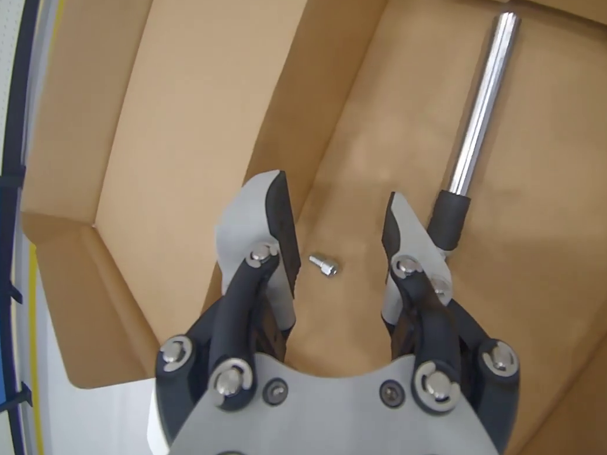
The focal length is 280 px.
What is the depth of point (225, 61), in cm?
17.4
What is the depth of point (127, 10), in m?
0.236
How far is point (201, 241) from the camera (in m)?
0.179
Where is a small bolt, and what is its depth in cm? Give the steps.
Pixel: (328, 266)
Endpoints: (315, 254), (335, 273)
Size in pixels = √((335 - 315)² + (273 - 254)²) = 28 px
True size ≈ 2.1 cm
Depth = focal length · true size / size in pixels = 280 · 2.1 / 28 = 21.0 cm
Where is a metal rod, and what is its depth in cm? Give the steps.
Pixel: (505, 24)
Endpoints: (458, 194), (509, 12)
Size in pixels = √((509 - 458)² + (194 - 12)²) = 189 px
True size ≈ 10.8 cm
Depth = focal length · true size / size in pixels = 280 · 10.8 / 189 = 16.0 cm
